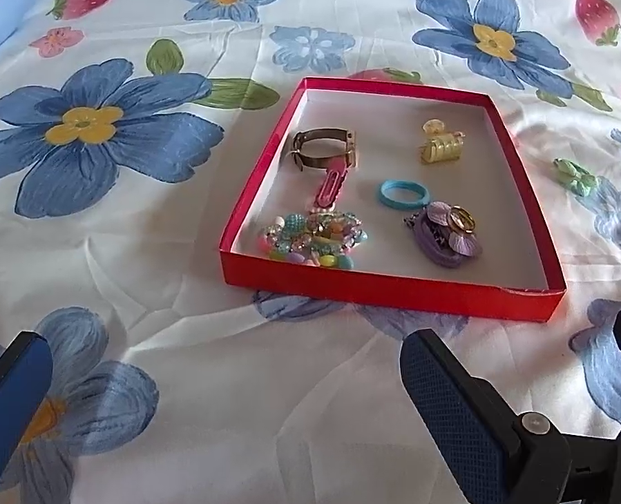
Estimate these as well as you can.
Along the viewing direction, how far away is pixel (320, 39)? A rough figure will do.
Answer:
Looks like 0.52 m.
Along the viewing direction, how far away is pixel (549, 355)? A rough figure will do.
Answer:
Looks like 0.21 m.
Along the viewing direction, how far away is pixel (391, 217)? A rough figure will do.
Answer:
Looks like 0.31 m.
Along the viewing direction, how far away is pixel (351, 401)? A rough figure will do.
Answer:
Looks like 0.19 m.
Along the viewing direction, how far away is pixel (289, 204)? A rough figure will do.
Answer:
Looks like 0.32 m.
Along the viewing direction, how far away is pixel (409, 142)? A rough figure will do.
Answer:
Looks like 0.39 m.
